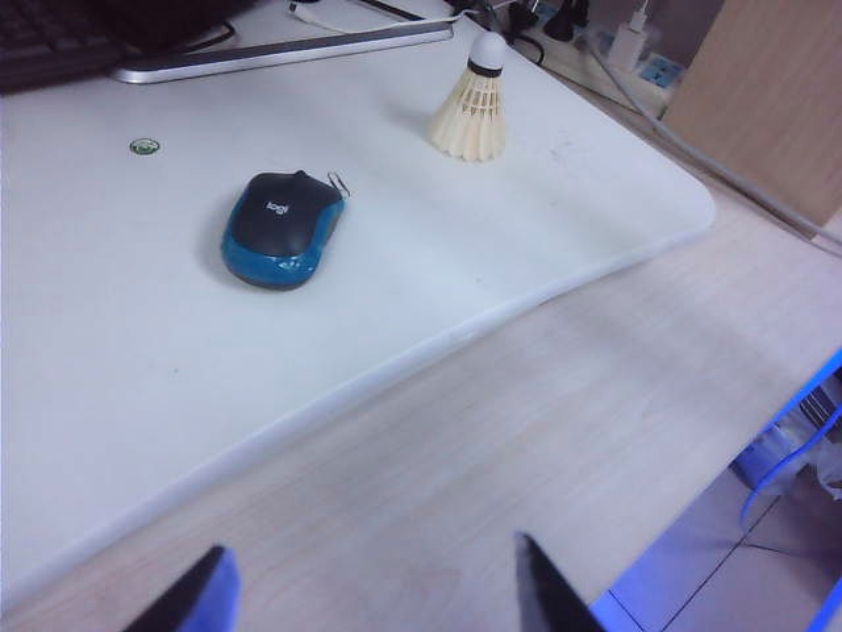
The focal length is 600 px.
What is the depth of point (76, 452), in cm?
26.2
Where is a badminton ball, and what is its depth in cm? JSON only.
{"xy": [466, 128], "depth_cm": 45.1}
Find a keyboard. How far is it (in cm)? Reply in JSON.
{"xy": [54, 42], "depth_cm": 40.7}
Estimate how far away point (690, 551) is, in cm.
120.2
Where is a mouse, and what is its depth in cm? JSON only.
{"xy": [284, 216], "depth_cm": 33.0}
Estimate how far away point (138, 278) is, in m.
0.329
